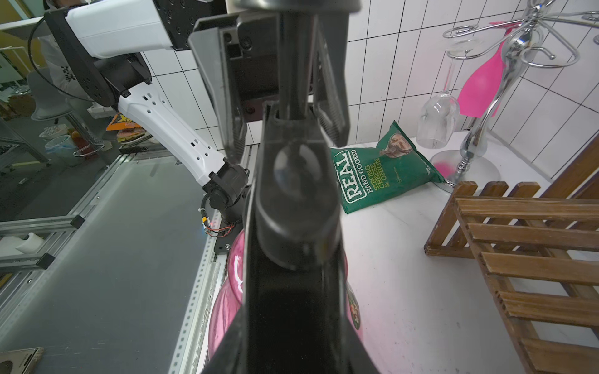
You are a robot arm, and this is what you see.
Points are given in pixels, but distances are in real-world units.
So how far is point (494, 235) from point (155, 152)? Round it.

about 39 inches

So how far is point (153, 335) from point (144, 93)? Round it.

about 16 inches

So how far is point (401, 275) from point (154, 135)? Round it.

about 21 inches

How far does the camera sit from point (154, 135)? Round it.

about 16 inches

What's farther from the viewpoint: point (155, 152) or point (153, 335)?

point (155, 152)

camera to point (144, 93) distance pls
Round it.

about 15 inches

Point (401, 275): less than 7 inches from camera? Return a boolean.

false

